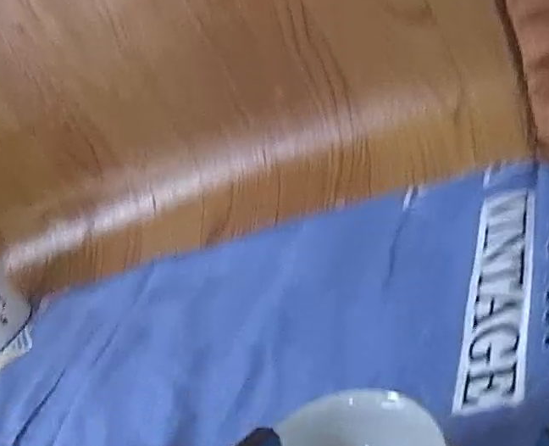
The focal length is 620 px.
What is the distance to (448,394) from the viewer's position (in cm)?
28.6

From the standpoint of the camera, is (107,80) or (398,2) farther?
(107,80)

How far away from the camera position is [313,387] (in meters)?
0.346

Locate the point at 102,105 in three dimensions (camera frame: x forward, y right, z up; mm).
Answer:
(618, -176, 119)

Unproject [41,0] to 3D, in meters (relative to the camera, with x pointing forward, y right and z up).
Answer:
(0.555, -0.231, 0.214)

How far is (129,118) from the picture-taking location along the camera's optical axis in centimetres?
61.5

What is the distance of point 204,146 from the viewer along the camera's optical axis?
0.604 m

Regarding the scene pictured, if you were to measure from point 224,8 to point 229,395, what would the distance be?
0.308 meters

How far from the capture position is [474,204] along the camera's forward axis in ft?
1.330

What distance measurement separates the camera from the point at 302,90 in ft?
1.740

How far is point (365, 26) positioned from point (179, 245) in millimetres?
279

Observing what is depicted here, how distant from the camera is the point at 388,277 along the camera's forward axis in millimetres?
393

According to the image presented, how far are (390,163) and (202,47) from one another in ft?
0.629

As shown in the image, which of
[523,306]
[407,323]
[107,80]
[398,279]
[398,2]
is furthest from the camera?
[107,80]

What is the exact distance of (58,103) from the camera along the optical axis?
634 mm

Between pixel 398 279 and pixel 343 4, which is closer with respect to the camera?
pixel 398 279

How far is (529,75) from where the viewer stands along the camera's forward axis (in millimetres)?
430

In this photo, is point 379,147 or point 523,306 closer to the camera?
point 523,306

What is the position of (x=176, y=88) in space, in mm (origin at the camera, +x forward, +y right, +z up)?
(573, -93, 124)

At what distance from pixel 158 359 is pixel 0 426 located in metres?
0.196

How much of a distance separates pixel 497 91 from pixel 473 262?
0.167m

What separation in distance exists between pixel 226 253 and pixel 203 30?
193 millimetres

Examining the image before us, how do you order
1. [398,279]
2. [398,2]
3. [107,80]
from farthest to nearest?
[107,80], [398,2], [398,279]
